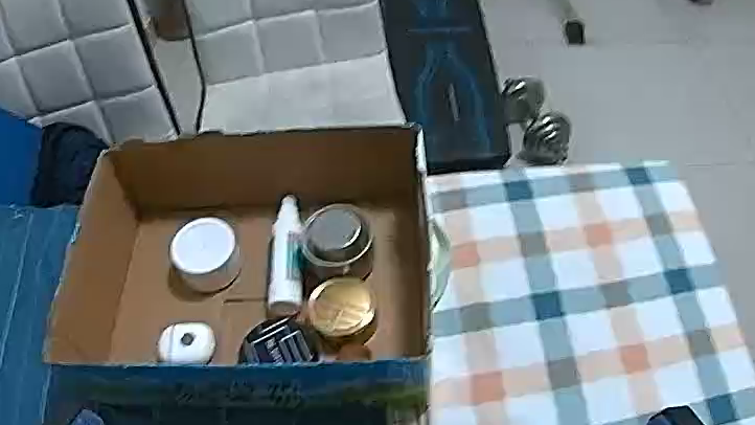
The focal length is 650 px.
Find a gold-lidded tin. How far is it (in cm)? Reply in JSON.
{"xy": [341, 310], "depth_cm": 58.1}
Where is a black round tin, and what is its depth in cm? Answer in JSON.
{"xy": [277, 341], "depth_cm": 56.7}
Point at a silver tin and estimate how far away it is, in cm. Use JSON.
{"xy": [337, 239], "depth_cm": 59.4}
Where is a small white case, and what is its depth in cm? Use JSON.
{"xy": [185, 341], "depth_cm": 57.8}
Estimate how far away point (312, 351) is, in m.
0.560
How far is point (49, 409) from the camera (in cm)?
56.7
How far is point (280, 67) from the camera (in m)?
1.298
